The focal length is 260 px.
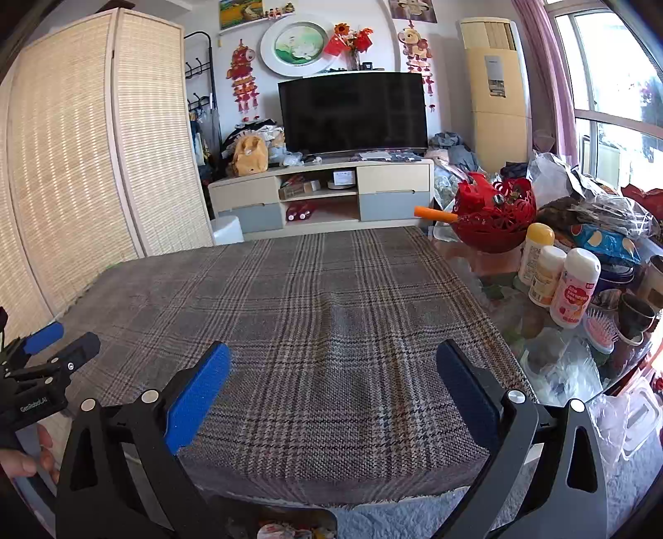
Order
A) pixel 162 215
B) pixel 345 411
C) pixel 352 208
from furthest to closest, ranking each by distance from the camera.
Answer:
pixel 352 208 > pixel 162 215 > pixel 345 411

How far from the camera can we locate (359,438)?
18.7 centimetres

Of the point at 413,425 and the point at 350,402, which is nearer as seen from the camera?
the point at 413,425

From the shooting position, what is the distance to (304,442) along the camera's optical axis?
18.9 cm

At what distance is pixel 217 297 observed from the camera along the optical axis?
0.415m

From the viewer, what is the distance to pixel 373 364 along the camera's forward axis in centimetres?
26.2

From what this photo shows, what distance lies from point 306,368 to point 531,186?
0.508 meters

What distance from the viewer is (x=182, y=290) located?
0.450 metres

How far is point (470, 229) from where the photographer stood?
42.5 centimetres

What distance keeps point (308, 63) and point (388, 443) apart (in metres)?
2.251

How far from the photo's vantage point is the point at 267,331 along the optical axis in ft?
1.077

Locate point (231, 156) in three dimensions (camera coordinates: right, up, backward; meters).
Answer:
(-0.718, 0.835, -1.601)

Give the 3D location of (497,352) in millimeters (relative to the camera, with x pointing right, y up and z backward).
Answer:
(191, -91, -236)

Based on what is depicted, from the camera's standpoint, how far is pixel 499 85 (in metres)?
1.091

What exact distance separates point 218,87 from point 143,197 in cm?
154.3

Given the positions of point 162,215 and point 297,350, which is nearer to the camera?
point 297,350

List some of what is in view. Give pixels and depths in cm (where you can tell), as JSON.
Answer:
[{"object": "pink hairbrush", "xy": [599, 332]}, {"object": "wrappers", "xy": [286, 531]}, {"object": "red basket", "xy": [493, 224], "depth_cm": 38.4}]

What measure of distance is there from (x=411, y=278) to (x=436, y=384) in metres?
0.207
